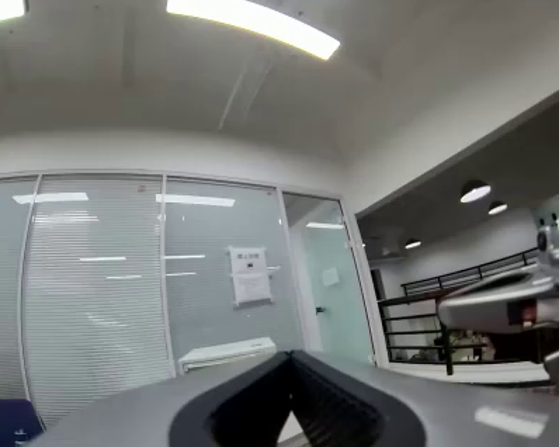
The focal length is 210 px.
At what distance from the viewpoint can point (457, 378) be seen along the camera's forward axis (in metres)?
1.24

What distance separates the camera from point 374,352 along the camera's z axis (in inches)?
74.99

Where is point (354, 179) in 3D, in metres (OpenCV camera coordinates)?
(0.971, -0.588, 2.657)

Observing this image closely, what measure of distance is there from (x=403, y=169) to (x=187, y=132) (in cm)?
222.8

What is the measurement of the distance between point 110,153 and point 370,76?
291.2cm

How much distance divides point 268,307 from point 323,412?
5.495ft

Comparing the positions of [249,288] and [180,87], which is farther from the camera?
[180,87]

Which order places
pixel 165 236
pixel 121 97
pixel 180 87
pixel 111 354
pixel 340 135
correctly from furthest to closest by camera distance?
pixel 340 135 > pixel 180 87 > pixel 121 97 > pixel 165 236 > pixel 111 354

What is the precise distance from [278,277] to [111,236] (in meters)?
1.37

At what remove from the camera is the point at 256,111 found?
2535mm

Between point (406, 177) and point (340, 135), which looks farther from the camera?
point (340, 135)

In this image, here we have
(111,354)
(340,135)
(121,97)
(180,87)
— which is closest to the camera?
(111,354)

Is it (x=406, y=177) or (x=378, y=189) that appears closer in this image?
(x=406, y=177)

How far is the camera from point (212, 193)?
1.83 metres

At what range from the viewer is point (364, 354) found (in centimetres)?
198.7

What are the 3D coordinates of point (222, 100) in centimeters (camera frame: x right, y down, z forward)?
(-66.9, -148.1, 233.8)

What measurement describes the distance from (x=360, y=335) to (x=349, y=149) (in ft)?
7.75

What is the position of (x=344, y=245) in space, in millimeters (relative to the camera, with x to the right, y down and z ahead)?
(776, 250, 2427)

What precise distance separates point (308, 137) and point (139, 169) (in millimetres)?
2103

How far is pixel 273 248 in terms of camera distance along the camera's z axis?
1.88 m

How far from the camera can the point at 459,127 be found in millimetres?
1470

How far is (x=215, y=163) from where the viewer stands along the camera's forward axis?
1955 millimetres

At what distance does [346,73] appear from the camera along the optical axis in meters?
2.26
